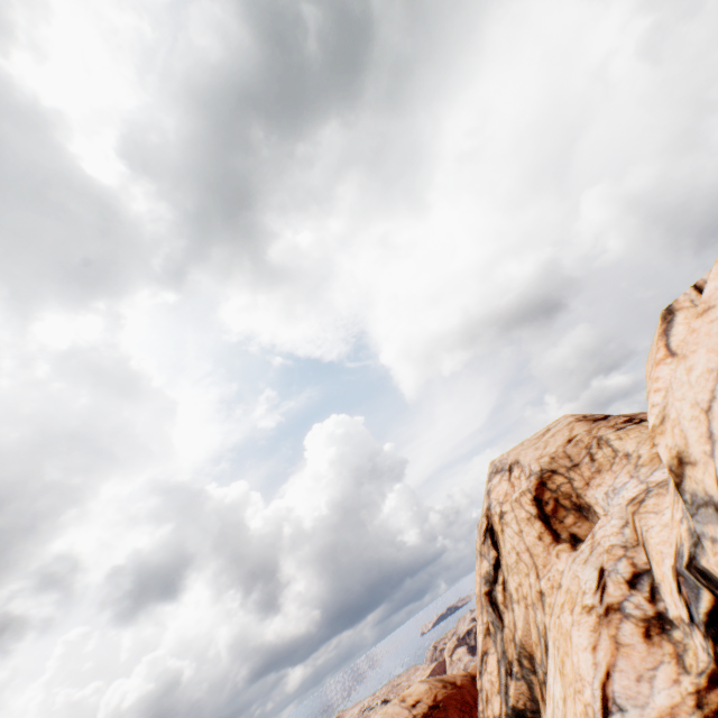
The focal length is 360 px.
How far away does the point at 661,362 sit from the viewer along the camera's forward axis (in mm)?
6930

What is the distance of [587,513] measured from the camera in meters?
11.4

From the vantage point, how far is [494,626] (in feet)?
47.5

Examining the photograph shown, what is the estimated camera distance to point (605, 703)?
687cm

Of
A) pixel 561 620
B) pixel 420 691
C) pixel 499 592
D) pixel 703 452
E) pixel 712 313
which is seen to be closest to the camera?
pixel 712 313

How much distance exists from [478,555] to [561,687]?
673 centimetres

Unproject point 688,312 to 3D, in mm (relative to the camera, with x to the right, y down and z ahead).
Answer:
(6119, -865, 6672)

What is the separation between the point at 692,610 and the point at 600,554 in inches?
114

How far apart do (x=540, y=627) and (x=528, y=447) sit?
6.28 m

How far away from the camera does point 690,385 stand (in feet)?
18.6

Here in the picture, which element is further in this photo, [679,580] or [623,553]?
[623,553]

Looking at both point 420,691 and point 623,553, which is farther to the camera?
point 420,691

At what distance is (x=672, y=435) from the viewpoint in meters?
6.16

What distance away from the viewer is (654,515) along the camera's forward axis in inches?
324

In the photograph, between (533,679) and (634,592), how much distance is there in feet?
22.8

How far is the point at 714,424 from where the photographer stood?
533cm

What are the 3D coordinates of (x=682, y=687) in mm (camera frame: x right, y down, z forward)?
(5589, 5666, 6199)

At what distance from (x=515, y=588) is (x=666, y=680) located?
749cm

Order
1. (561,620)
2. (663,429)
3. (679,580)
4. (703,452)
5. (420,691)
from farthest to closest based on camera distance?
(420,691), (561,620), (679,580), (663,429), (703,452)

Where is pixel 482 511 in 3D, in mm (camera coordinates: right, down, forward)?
(5789, 7099, 16766)

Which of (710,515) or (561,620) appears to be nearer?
(710,515)

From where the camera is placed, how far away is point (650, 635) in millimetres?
7234

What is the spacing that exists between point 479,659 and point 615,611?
10197 mm
